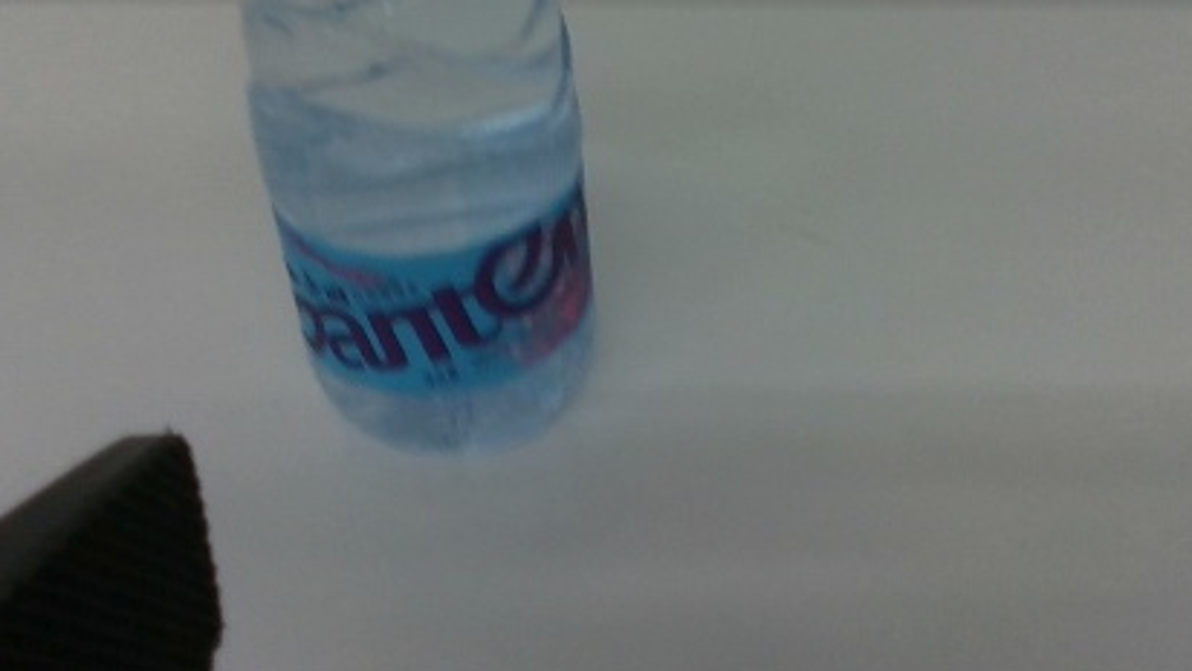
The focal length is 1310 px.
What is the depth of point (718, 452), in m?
0.292
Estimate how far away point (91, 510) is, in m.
0.100
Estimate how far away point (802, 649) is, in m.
0.255
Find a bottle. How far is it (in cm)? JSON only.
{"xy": [412, 91], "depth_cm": 23.4}
